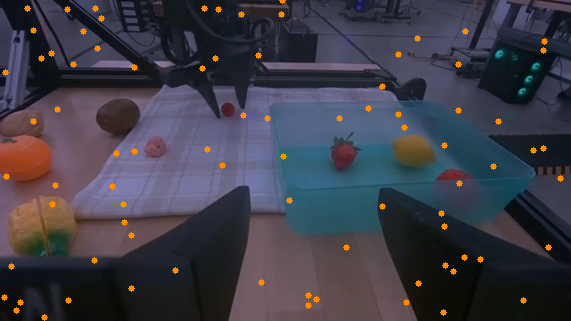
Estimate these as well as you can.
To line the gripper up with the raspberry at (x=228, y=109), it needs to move 11cm to the left.
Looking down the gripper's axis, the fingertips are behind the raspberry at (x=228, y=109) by 40cm.
